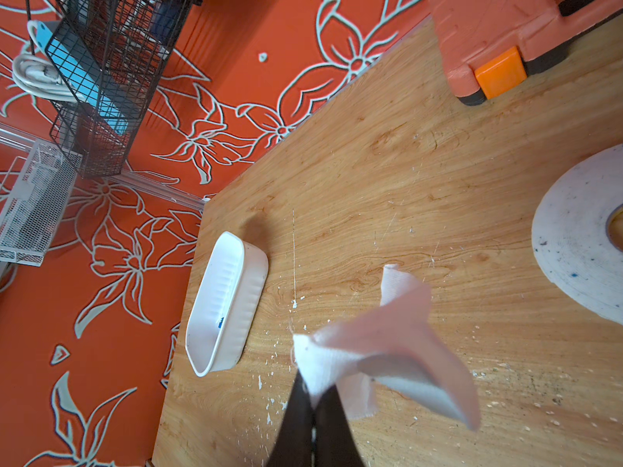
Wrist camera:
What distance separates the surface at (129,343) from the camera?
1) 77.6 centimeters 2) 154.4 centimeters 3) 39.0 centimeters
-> 1
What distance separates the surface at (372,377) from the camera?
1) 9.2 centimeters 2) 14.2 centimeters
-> 1
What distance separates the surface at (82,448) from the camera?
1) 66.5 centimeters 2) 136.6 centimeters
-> 1
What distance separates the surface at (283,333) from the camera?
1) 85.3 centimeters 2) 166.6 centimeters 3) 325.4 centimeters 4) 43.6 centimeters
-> 4
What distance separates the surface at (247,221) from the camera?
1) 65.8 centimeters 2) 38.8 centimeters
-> 1
